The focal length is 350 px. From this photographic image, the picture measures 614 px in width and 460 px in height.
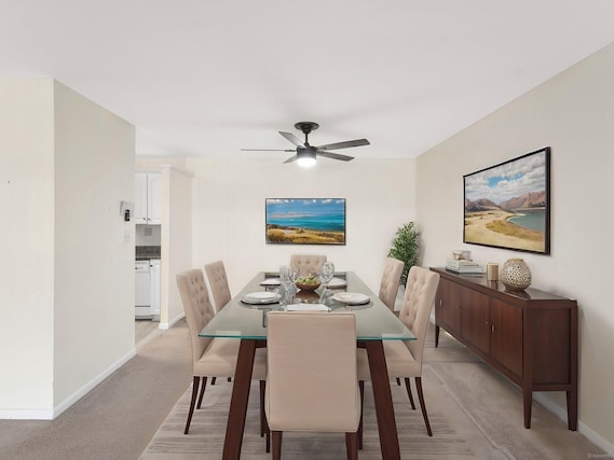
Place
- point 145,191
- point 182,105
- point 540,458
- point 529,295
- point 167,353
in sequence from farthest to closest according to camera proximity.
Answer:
point 145,191
point 167,353
point 182,105
point 529,295
point 540,458

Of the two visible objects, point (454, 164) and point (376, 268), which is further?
point (376, 268)

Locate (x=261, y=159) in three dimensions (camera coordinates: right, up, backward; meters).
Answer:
(-0.72, 1.11, -5.53)

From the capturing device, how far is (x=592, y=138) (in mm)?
2294

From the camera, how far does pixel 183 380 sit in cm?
310

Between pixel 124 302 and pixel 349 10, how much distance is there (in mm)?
3287

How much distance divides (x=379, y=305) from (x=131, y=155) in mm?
2946

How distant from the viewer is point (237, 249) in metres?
5.55

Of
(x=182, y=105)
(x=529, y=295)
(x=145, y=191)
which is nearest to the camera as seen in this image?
(x=529, y=295)

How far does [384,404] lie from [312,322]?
0.75 m

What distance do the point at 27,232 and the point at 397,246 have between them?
4398mm

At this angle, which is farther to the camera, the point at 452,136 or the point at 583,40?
the point at 452,136

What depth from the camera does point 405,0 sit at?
5.62 ft

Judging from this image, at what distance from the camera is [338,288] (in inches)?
128

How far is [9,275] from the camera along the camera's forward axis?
250 cm

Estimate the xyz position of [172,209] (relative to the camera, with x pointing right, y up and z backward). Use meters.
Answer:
(-1.86, 0.28, -4.78)

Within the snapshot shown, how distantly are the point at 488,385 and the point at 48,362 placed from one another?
3516 millimetres

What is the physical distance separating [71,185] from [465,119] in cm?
367

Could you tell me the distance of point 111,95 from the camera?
112 inches

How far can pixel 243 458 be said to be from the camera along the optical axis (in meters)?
2.07

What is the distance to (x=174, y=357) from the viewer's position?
365cm

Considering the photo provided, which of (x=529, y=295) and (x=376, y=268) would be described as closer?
(x=529, y=295)

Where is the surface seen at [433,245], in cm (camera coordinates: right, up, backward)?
(175, -21, -491)
